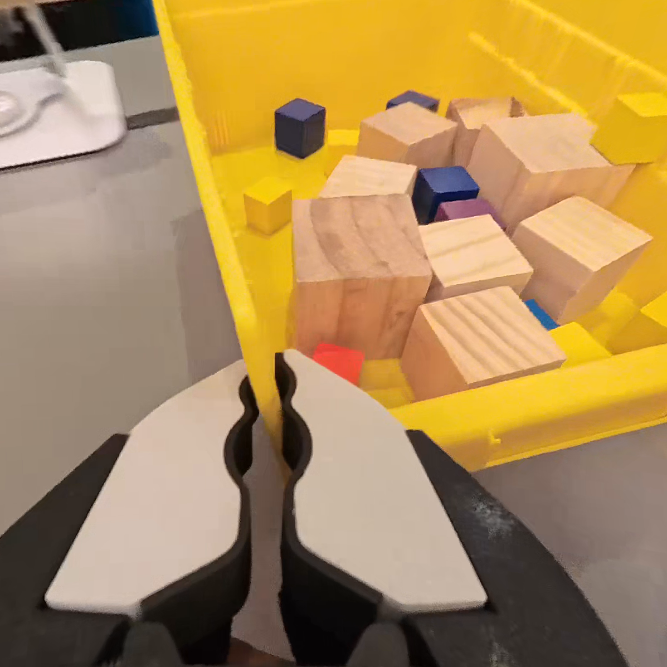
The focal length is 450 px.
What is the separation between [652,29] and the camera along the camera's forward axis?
23.9 centimetres

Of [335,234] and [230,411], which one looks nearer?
[230,411]

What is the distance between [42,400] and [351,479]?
0.232 metres

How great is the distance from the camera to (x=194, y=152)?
0.504 ft

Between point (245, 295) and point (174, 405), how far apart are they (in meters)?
0.035

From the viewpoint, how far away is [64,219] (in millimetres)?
333

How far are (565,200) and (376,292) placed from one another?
0.355 ft

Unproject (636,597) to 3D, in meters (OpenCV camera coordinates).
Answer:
(0.133, 0.119, 0.207)

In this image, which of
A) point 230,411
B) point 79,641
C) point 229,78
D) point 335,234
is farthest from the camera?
point 229,78

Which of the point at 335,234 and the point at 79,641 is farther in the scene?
the point at 335,234

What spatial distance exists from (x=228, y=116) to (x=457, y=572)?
32.6cm

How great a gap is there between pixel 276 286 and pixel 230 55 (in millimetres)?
159

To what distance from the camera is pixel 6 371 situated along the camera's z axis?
0.246m

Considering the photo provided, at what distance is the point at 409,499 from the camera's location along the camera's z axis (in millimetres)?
79

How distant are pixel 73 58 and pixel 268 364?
1.778ft

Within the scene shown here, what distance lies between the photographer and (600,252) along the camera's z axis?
0.683ft

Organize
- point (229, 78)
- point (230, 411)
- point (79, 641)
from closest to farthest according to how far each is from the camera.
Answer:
point (79, 641)
point (230, 411)
point (229, 78)

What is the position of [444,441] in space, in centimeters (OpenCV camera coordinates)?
(3.1, 3.3, 13.4)

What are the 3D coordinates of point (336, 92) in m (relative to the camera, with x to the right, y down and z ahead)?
(-0.002, -0.161, 0.338)

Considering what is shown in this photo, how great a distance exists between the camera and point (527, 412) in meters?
0.141

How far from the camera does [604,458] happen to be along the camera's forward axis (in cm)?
24.9

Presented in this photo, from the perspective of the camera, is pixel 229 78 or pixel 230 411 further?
pixel 229 78

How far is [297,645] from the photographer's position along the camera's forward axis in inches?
6.88
